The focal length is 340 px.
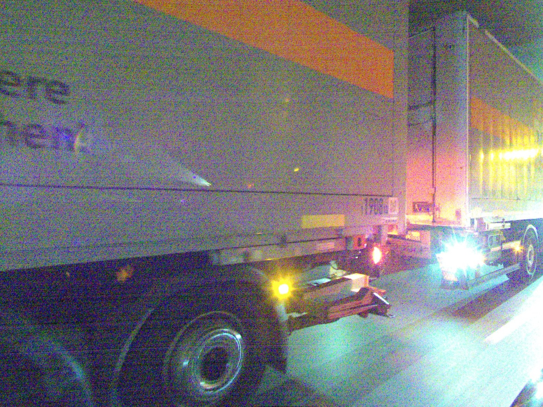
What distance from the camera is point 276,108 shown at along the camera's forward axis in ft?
7.50

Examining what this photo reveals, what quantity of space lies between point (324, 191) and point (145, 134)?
1.38 meters

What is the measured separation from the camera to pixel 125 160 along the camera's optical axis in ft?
5.48

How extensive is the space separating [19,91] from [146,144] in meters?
0.54

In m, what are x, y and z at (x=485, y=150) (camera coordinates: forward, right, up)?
(4.63, 3.01, 0.71)

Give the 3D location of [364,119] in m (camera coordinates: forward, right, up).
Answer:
(2.93, 0.82, 0.71)

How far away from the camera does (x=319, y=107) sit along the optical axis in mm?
2564

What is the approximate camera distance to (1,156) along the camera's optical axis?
4.56ft

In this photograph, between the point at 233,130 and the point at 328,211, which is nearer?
the point at 233,130

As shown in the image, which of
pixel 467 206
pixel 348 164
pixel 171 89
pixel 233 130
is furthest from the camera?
pixel 467 206

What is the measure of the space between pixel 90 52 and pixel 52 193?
64cm

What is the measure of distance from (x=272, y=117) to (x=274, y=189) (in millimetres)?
465

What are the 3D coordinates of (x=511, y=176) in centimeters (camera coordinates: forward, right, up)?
(545, 398, 43)

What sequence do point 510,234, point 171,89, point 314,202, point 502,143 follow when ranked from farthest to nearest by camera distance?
point 510,234 > point 502,143 > point 314,202 > point 171,89

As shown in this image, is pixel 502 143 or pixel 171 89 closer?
pixel 171 89

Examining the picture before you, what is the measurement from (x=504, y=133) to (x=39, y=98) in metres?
6.07

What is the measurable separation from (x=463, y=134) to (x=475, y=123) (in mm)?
296

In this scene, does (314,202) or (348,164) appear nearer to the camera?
(314,202)

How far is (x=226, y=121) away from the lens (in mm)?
2023

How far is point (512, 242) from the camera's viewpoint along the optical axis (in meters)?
5.58

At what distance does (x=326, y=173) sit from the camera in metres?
2.61

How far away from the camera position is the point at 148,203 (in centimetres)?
172

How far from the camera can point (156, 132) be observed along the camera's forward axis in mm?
1732
